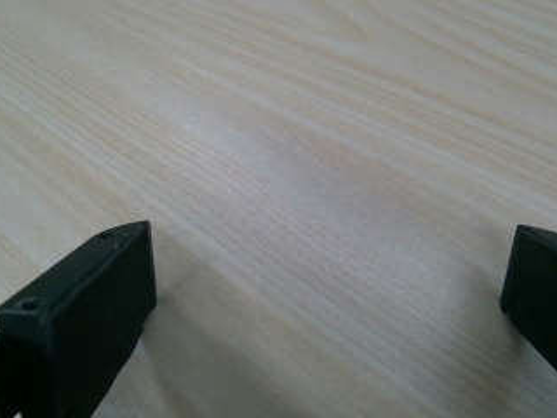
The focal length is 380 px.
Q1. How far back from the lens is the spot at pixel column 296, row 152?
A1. 122 mm

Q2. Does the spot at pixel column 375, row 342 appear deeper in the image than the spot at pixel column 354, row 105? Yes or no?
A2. No

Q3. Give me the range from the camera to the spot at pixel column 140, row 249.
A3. 75 mm

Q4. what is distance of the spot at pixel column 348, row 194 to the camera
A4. 115 mm

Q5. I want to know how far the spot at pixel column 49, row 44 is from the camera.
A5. 148 mm

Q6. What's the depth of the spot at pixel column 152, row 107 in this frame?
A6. 132 mm

